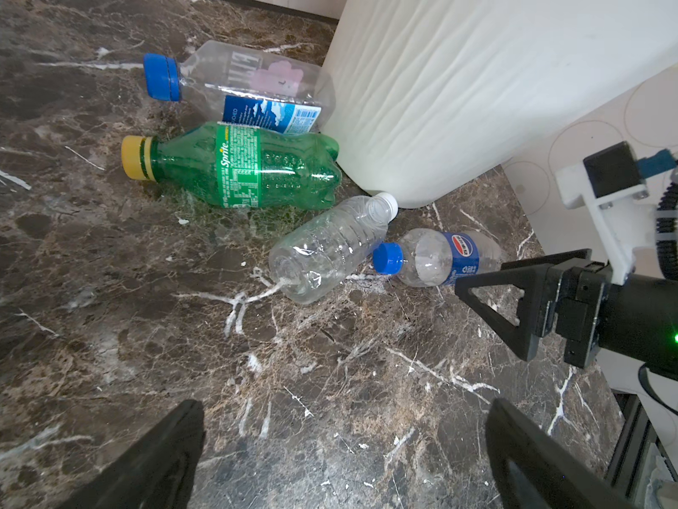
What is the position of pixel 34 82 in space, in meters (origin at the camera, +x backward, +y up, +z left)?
(-0.216, 0.120, 0.227)

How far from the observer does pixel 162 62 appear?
22.2 cm

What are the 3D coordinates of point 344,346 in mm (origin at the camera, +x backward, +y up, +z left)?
(-268, -81, -6)

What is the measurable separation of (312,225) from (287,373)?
0.117 meters

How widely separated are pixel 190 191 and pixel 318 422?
7.99 inches

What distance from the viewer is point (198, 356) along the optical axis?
21.2cm

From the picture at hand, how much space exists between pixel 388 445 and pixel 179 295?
217 millimetres

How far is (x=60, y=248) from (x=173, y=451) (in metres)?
0.190

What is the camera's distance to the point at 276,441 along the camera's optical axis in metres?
0.218

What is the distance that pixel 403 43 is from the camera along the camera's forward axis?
0.702 ft

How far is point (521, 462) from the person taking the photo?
7.6cm

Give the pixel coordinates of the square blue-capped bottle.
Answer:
(248, 84)

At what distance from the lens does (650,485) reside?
43.0 centimetres

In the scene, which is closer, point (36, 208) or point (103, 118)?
point (36, 208)

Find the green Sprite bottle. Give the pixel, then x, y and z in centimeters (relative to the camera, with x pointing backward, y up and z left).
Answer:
[248,168], at (-21.4, 6.0, 6.7)

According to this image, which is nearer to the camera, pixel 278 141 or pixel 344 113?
pixel 278 141

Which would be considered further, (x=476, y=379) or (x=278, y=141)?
(x=476, y=379)

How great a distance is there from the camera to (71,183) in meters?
0.208

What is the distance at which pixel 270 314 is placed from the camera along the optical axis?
0.804 feet
